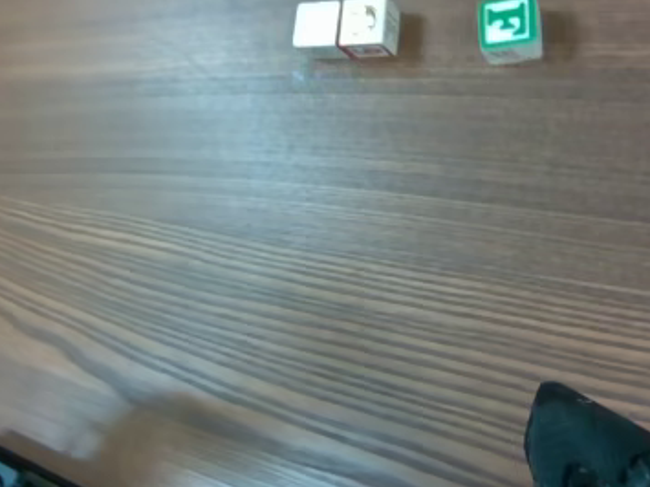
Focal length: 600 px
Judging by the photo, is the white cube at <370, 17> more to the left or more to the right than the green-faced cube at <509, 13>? left
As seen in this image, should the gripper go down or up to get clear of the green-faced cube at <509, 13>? down
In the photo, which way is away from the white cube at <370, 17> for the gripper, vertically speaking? down
